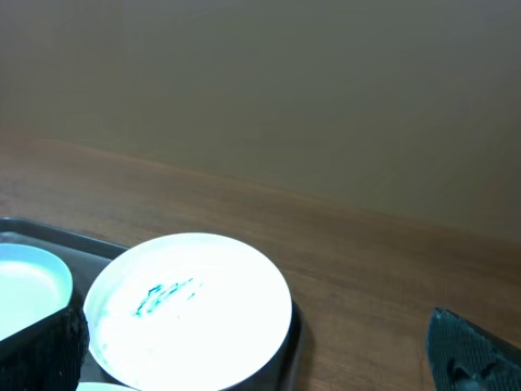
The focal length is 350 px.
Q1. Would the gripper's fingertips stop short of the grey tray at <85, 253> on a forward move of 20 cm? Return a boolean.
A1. True

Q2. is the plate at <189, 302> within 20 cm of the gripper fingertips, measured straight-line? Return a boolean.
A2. False

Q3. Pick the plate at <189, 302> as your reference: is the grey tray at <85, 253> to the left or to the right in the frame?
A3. left

